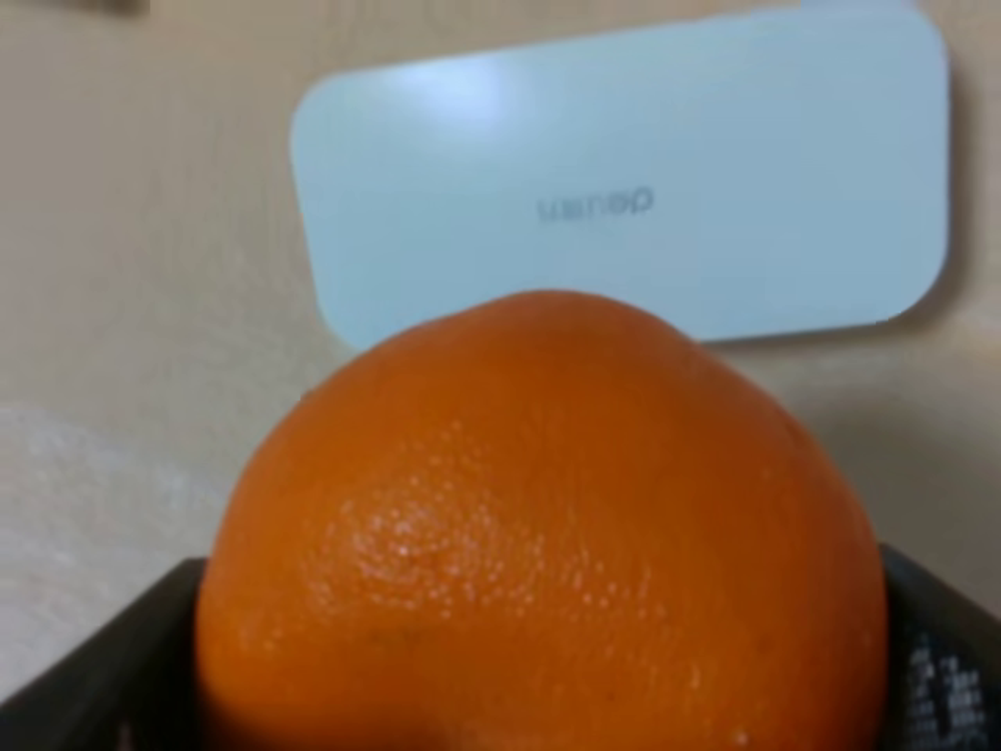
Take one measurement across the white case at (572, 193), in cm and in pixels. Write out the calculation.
Real span ~ 13.1 cm
Endpoints: (304, 225), (949, 150)
Apparent span = sqrt((949 - 304)**2 + (225 - 150)**2) = 649 px
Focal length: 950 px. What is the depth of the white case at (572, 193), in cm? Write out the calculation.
Depth = focal length * real span / apparent span = 950 * 13.1 / 649 = 19.2 cm
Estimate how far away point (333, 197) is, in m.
0.203
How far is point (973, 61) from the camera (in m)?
0.201
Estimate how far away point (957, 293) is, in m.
0.215
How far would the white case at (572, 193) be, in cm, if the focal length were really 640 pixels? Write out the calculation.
Depth = focal length * real span / apparent span = 640 * 13.1 / 649 = 12.9 cm
